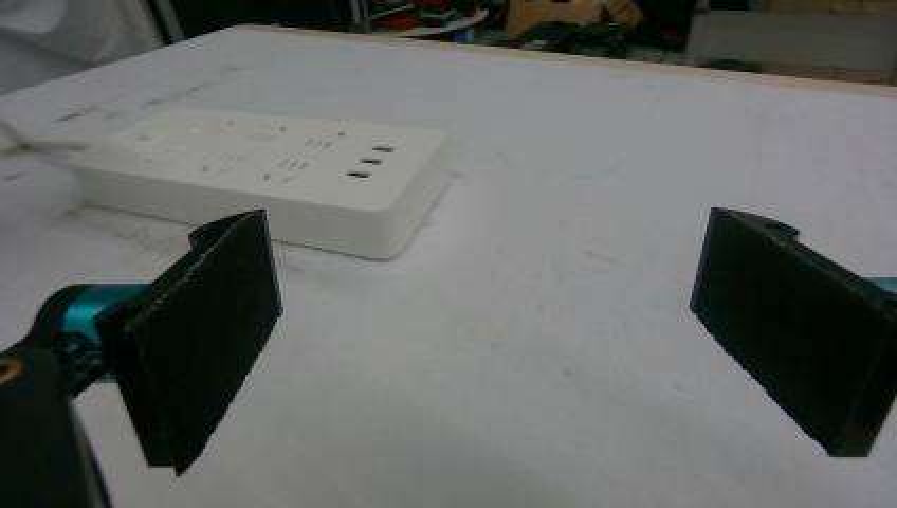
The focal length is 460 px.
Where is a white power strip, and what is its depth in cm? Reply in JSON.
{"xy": [348, 180], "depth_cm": 22.8}
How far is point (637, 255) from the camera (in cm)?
21.6
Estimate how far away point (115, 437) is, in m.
0.160
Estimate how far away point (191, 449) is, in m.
0.066
